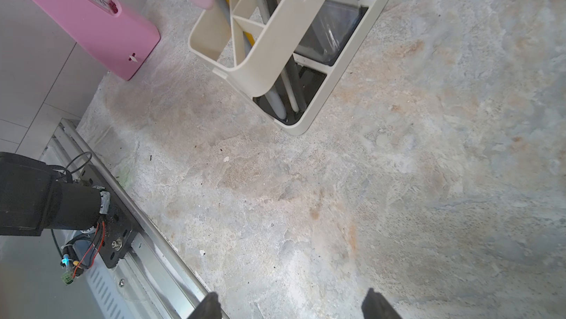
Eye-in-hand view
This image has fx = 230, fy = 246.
side shift to align with the toothbrush holder located at (276, 52): left: 1.4 centimetres
fingertips to the toothbrush holder located at (276, 52) along approach axis: 13.6 centimetres
Wrist camera up/down from the gripper's centerline toward the toothbrush holder located at (276, 52): up
